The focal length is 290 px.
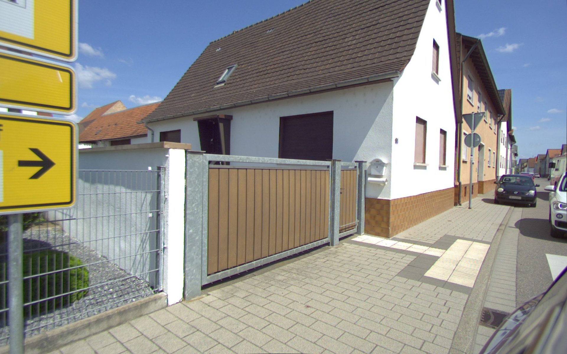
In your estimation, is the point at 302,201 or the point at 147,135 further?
the point at 147,135

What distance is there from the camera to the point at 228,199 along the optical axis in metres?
3.73

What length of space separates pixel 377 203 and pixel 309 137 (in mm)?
2559

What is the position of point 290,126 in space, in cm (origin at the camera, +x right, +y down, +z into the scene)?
(31, -130, 843)

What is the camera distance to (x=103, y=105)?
49.3m

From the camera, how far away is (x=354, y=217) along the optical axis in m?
6.46

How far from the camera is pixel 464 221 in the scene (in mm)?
8458

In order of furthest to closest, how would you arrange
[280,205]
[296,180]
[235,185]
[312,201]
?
[312,201] > [296,180] > [280,205] > [235,185]

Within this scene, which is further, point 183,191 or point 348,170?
point 348,170

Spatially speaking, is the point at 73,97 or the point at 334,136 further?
the point at 334,136

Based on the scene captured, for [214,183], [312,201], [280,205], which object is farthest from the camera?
[312,201]

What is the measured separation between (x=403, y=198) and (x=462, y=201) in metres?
7.68

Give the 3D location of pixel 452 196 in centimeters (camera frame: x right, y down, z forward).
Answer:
(682, 85, 1155)

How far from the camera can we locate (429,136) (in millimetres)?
8868

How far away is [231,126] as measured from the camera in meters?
9.85

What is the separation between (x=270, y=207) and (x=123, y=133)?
20.8m

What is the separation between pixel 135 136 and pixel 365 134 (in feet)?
58.4

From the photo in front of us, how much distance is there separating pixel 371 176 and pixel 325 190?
1676 millimetres

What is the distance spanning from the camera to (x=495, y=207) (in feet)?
39.6

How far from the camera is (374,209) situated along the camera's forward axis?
21.7 ft

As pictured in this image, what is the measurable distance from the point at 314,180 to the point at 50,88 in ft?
12.9

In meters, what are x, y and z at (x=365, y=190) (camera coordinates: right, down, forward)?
(1.96, 0.37, 6.73)

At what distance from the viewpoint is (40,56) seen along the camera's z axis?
228 cm
